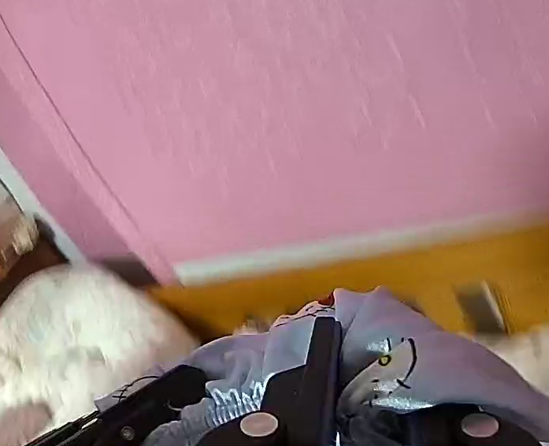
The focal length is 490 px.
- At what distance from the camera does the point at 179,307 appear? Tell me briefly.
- The depth of the point at 179,307 is 81.5 cm.
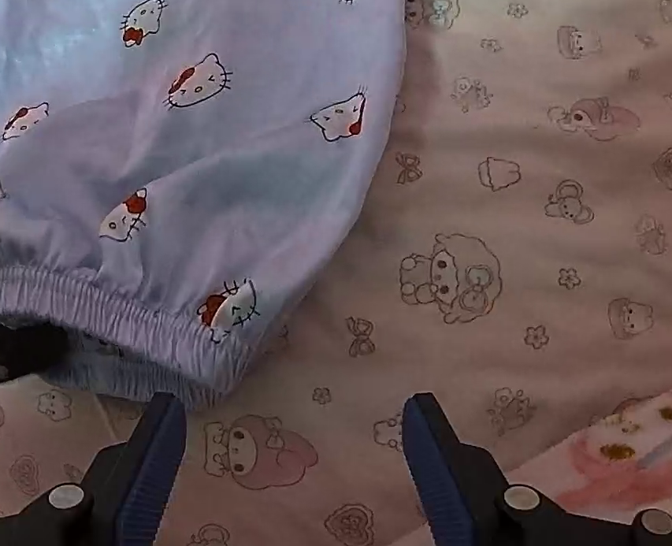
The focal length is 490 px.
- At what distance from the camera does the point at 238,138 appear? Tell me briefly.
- The depth of the point at 238,138 is 19.7 cm.
